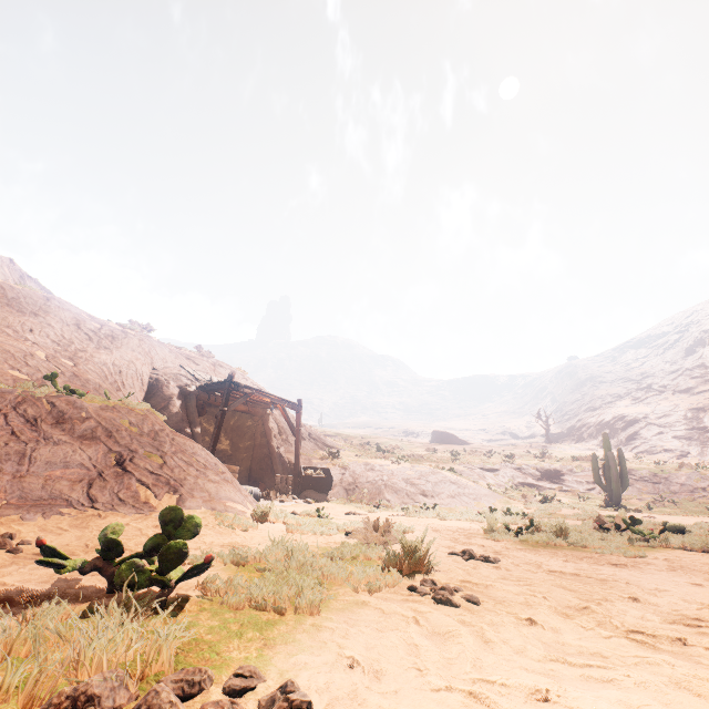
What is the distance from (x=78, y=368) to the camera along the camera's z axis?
1223 cm

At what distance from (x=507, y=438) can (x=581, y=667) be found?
245ft

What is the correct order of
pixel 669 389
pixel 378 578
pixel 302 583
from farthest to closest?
pixel 669 389 > pixel 378 578 > pixel 302 583

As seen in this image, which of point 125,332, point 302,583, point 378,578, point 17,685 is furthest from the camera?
point 125,332

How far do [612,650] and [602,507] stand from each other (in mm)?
20941

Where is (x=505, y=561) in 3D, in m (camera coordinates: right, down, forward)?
(1.98, 2.71, 4.65)

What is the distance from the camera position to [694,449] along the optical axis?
131 feet

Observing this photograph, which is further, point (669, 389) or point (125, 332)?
point (669, 389)

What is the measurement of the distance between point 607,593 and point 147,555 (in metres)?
4.00

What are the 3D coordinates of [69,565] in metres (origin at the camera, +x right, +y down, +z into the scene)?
(-2.06, 1.52, 2.56)

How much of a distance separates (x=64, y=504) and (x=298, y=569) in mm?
4757

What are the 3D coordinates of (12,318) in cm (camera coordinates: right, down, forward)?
(-1239, -131, 1285)

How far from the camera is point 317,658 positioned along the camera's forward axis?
5.74ft

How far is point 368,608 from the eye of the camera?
8.43 ft

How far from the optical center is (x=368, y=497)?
54.4 ft

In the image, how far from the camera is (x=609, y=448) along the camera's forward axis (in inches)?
805

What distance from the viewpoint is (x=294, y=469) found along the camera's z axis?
1788 cm

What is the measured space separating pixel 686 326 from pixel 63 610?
103361 mm

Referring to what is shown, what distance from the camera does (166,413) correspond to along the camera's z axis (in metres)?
14.2

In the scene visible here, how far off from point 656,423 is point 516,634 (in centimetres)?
6105

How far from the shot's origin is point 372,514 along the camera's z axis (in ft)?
42.5

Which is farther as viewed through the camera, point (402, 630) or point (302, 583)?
point (302, 583)

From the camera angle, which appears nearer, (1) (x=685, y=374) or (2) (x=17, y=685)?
(2) (x=17, y=685)
